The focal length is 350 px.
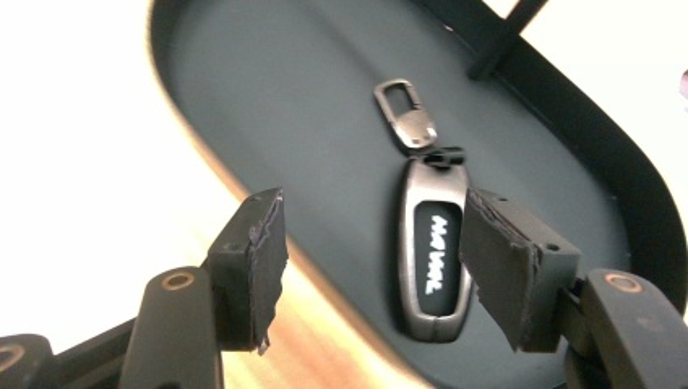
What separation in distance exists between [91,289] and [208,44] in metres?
0.142

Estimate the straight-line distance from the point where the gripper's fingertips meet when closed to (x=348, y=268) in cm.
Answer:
7.1

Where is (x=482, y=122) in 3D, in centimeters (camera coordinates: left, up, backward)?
(-7.9, 4.1, -19.7)

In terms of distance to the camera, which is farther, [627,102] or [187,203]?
[627,102]

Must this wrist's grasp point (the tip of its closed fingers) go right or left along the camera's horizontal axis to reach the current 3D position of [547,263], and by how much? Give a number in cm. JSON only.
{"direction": "right", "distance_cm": 3.1}

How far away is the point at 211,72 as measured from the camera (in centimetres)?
19.5

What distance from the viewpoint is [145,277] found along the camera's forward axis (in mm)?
171

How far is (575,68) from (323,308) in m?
0.204

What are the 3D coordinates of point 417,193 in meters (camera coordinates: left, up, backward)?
(-0.036, 0.001, -0.169)

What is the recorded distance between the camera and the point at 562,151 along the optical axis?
19.5 centimetres

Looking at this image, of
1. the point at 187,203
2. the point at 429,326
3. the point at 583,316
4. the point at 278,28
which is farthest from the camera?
the point at 278,28

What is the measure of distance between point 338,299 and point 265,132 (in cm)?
9.5

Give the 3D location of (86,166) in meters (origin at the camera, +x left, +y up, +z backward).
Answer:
(0.132, 0.015, -0.181)

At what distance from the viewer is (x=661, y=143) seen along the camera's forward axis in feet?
0.669

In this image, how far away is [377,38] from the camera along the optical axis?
8.10 inches

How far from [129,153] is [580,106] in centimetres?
23.5

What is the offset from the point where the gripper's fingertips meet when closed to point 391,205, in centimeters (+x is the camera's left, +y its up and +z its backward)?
(-1.7, 0.3, -7.2)

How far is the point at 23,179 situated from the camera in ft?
0.582

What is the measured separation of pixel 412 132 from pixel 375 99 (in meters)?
0.029

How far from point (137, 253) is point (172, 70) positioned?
10.0 cm

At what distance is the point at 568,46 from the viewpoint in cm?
21.4

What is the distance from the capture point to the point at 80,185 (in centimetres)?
17.8

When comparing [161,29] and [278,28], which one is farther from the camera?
[278,28]

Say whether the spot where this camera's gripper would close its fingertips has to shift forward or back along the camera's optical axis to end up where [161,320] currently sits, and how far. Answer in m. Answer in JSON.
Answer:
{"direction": "back", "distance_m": 0.054}

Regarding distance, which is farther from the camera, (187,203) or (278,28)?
(278,28)

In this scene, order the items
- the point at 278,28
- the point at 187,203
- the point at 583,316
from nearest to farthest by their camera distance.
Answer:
the point at 583,316
the point at 187,203
the point at 278,28

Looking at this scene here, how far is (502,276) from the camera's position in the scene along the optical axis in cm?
8.1
